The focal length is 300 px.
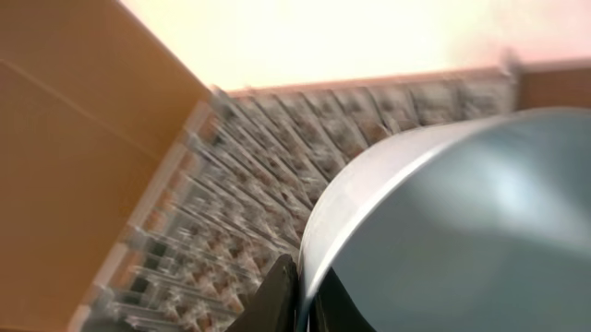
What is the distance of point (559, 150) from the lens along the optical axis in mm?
102

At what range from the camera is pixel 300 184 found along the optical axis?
462mm

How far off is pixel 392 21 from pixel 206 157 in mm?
387

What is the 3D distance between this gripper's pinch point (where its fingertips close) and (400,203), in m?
0.05

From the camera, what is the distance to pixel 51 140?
51.5 centimetres

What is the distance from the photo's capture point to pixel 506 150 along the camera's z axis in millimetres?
107

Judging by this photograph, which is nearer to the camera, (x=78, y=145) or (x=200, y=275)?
(x=200, y=275)

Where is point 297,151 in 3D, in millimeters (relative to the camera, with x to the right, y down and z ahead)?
(0, -24, 496)

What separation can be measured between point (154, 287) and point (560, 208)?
523 millimetres

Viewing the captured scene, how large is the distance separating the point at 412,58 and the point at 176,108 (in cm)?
51.7

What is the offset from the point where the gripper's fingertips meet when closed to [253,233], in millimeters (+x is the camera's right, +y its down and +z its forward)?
(-67, 70, 365)

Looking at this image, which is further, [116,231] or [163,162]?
[163,162]

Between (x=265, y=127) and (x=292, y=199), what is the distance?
168 mm

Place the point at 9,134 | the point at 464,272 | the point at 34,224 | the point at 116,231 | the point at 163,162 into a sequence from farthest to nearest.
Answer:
the point at 163,162
the point at 116,231
the point at 34,224
the point at 9,134
the point at 464,272

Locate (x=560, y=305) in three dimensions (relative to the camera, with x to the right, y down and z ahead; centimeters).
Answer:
(10.2, 5.4, 11.5)

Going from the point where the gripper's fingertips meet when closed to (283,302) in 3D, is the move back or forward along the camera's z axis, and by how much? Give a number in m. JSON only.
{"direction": "back", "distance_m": 0.031}

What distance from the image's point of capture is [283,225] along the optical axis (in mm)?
441

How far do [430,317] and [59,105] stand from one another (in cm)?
63.7

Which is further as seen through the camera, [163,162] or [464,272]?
[163,162]

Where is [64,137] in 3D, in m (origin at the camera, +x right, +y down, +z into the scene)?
(-0.417, -0.051, 0.529)

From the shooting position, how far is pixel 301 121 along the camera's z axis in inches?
20.62

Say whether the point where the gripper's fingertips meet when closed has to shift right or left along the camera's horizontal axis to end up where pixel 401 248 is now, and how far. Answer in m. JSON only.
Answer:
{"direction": "right", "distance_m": 0.045}

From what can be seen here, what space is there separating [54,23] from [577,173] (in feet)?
2.27

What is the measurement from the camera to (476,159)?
111mm

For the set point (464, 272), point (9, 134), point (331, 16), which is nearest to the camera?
point (464, 272)

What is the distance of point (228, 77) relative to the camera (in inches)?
26.39

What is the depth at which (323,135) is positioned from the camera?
1.603ft
